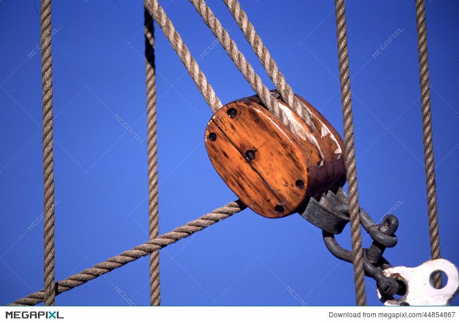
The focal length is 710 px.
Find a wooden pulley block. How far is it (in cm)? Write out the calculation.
Location: (273, 155)
Edges: (206, 131), (345, 181)
Span in the image = √((345 − 206)² + (181 − 131)²) = 148 px
Real span ≈ 21.9 cm
Distance from the camera = focal length × real span / span in the image = 710 × 21.9 / 148 = 105.1 cm
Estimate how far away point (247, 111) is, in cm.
104.5
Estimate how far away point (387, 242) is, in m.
1.017
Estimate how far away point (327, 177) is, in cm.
106.6
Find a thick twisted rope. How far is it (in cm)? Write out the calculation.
Location: (152, 157)
Edges: (146, 10), (155, 304)
Span in the image = √((155 − 146)² + (304 − 10)²) = 294 px
Real span ≈ 54.8 cm
Distance from the camera = focal length × real span / span in the image = 710 × 54.8 / 294 = 132.3 cm
